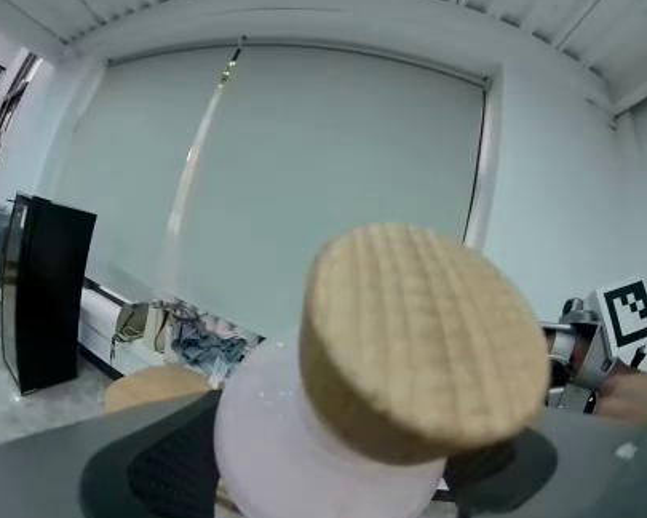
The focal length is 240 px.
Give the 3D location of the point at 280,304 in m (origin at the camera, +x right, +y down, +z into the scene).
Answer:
(-0.247, 0.260, 1.348)

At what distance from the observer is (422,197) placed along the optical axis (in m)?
1.252

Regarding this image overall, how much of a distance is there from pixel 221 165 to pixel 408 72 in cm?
135.0

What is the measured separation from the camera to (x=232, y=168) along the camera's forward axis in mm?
1439

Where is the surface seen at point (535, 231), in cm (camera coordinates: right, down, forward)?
(104.8, -15.0, 96.0)

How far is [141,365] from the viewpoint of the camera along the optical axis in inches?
46.62

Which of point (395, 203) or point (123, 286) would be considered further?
point (123, 286)

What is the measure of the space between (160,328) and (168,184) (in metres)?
0.985

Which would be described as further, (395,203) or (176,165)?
(176,165)

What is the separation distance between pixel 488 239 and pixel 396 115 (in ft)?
2.896

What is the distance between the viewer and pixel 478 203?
3.853 feet

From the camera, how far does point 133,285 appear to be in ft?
4.981

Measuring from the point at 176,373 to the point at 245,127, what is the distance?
1.487 m

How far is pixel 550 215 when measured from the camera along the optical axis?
37.42 inches

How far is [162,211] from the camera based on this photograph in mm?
1505

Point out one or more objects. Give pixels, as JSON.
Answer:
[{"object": "container", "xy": [320, 454]}]

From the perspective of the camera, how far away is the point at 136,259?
152.1 centimetres

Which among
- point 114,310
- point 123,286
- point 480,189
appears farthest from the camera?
point 123,286
